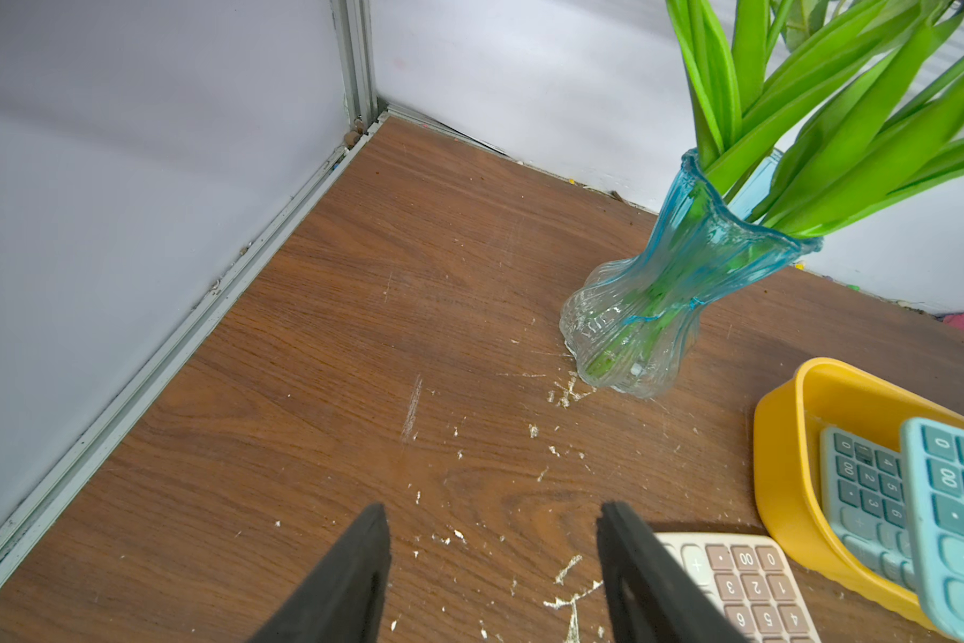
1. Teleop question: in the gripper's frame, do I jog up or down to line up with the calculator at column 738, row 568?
Down
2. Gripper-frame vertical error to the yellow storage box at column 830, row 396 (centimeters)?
Down: 12.7 cm
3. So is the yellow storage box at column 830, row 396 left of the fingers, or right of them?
Right
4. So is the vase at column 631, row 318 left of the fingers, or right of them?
Right
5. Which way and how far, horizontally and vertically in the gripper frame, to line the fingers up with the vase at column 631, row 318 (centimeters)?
Right: 10.9 cm, down: 3.7 cm
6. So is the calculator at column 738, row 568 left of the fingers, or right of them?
Right
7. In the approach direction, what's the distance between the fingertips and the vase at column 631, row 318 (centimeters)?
18.4 cm
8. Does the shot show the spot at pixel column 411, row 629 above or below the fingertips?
Below
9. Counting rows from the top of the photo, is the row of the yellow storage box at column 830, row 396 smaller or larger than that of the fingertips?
Smaller
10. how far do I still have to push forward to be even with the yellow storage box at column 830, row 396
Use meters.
0.209 m
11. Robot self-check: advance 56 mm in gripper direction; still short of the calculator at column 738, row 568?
Yes
